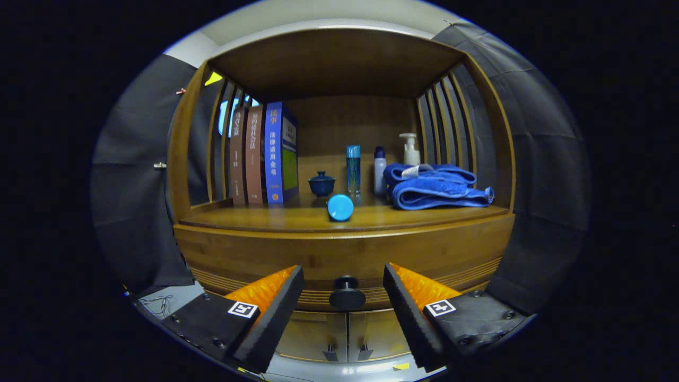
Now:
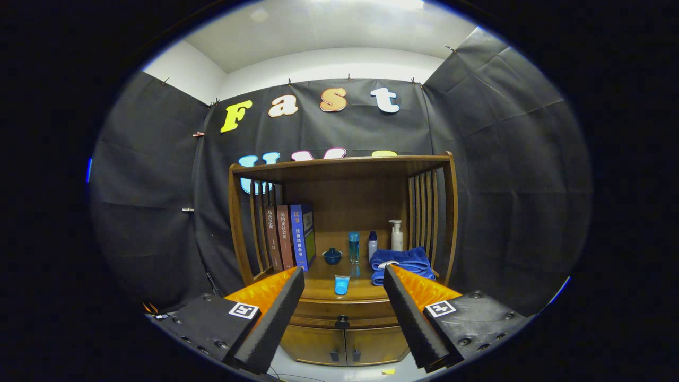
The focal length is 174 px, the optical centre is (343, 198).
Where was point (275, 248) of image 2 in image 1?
[237, 166]
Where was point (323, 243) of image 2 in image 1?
[309, 172]
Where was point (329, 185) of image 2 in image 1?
[320, 101]
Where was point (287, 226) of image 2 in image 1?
[258, 131]
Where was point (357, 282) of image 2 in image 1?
[364, 208]
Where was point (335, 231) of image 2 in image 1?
[326, 154]
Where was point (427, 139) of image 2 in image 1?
hidden
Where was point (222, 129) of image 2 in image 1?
[206, 83]
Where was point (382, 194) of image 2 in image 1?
[387, 113]
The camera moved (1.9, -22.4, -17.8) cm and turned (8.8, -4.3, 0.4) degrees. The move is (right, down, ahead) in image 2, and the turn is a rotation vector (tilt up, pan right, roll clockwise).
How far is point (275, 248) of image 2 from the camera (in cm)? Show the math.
Match in image 1: (237, 166)
Lens distortion: too large to triangulate
Estimated depth ≈ 53.4 cm
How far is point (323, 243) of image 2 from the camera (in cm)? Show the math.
Match in image 1: (309, 172)
Lens distortion: too large to triangulate
Estimated depth ≈ 70.2 cm
